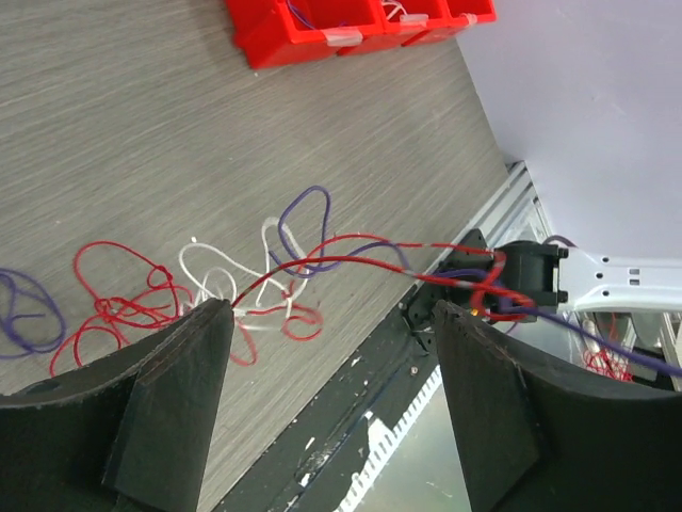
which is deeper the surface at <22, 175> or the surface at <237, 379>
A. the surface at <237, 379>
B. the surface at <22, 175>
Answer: A.
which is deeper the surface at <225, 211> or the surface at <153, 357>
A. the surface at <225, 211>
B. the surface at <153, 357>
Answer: A.
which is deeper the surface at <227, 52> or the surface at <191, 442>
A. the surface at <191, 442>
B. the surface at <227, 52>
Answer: B.
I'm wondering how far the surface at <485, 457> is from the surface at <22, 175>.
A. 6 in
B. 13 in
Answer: B.
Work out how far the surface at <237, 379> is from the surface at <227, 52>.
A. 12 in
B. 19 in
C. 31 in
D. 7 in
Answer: A.
